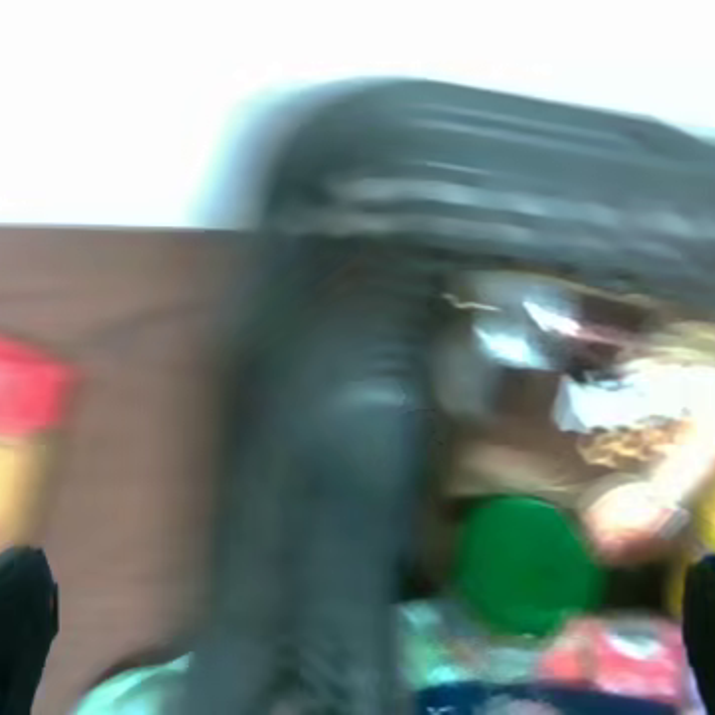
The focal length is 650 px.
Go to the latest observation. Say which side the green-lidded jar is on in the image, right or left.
right

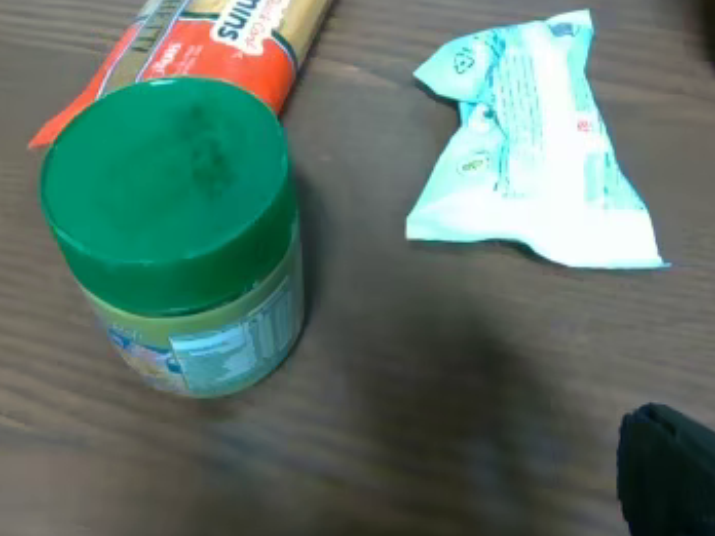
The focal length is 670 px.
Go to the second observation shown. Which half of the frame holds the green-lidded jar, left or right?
left

